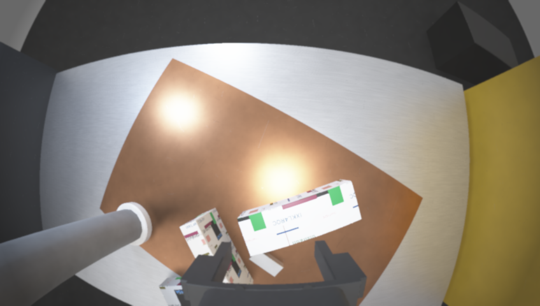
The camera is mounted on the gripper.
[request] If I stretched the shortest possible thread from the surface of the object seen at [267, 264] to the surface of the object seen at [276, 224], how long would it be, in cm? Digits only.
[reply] 0.5
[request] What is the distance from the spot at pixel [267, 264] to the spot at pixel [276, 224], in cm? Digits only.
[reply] 9.5
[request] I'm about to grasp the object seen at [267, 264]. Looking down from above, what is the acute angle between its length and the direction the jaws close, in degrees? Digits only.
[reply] 40
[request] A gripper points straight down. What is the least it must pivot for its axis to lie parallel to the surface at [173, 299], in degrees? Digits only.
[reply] 90
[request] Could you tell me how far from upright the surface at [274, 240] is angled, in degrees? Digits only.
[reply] 90
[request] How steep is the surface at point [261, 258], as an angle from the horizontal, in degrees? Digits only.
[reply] 0
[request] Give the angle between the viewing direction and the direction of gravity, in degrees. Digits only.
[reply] 5
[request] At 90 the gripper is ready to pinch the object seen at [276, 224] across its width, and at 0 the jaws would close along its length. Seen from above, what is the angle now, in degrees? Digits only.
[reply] 17
